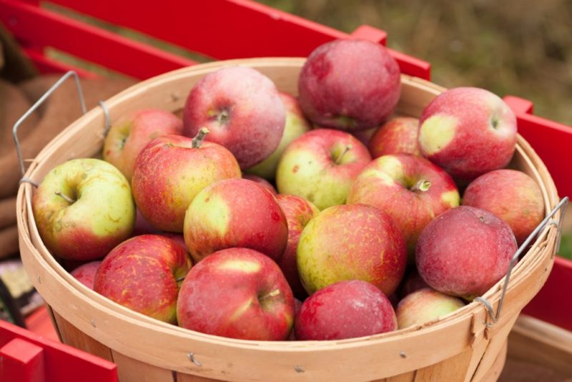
1. width of the green apple near 84,209?
(A) 149 mm (B) 49 mm (C) 103 mm (D) 71 mm
D
